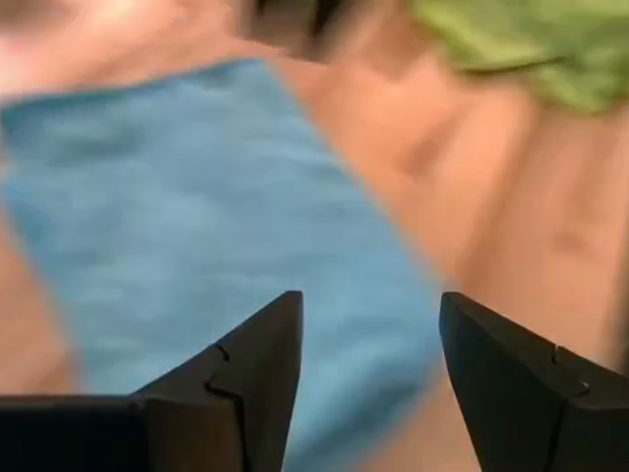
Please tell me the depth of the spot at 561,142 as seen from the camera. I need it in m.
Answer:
Around 0.297 meters
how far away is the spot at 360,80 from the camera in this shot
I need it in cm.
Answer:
Around 28.7 centimeters
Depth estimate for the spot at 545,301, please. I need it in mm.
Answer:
Around 231 millimeters
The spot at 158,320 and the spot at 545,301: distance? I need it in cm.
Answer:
Around 20.3 centimeters
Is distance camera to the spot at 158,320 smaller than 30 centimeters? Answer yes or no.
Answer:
Yes
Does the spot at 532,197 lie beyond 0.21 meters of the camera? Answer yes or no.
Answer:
Yes
